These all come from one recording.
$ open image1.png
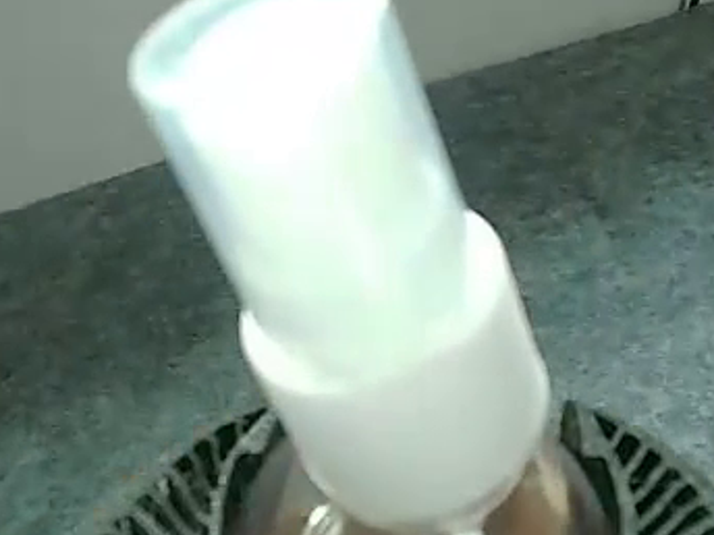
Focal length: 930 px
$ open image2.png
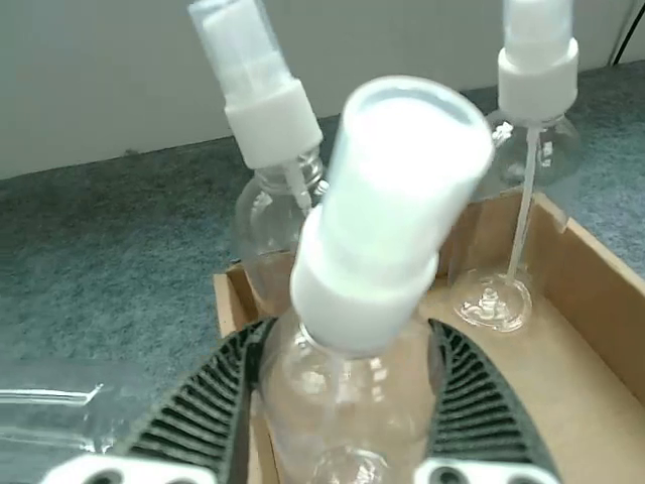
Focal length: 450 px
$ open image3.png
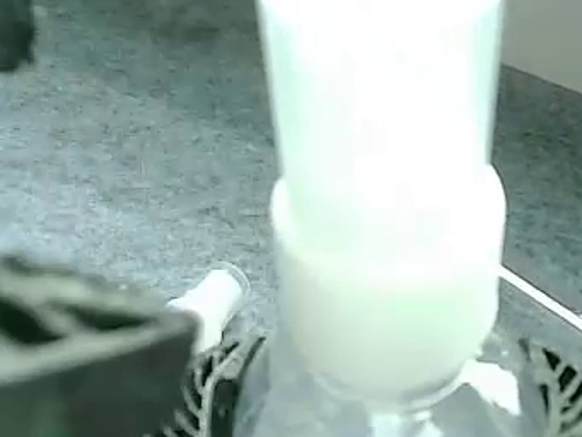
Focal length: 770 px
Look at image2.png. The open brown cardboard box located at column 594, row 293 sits 18.7 cm from the camera.
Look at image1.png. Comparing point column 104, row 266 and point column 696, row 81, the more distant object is point column 696, row 81.
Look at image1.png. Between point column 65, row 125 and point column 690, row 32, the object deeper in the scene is point column 690, row 32.
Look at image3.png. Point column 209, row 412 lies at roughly 10.2 cm from the camera.
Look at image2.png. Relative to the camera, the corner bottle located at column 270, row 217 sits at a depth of 14.0 cm.
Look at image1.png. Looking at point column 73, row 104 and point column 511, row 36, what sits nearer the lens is point column 73, row 104.
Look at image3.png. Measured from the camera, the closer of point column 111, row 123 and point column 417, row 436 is point column 417, row 436.
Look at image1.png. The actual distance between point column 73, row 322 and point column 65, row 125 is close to 7.9 cm.
